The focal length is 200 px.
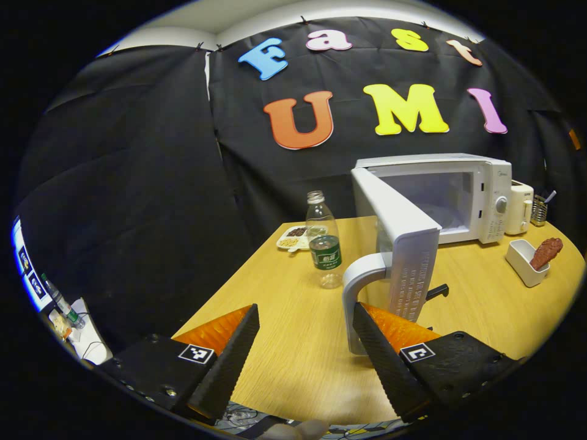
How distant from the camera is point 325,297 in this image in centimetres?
33.7

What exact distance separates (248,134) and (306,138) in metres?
0.256

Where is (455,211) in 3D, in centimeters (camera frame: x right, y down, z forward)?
(44.9, -2.9, 40.7)

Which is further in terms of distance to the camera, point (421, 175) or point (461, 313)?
point (421, 175)

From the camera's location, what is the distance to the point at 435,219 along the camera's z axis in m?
0.444

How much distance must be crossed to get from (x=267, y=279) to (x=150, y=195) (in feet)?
1.823

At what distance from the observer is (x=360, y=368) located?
177 millimetres

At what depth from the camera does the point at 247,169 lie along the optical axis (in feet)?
2.712

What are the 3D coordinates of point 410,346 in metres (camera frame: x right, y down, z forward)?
(0.056, 0.071, 0.064)

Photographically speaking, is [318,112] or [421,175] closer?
[421,175]

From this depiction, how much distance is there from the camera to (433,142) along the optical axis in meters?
0.590

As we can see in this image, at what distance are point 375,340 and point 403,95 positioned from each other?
36.00 inches

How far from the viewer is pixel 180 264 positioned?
0.671 meters

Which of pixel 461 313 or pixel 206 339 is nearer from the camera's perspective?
pixel 206 339

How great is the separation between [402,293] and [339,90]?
0.857 meters

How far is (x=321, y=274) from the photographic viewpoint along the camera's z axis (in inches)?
14.32

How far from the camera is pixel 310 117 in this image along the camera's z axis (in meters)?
0.702
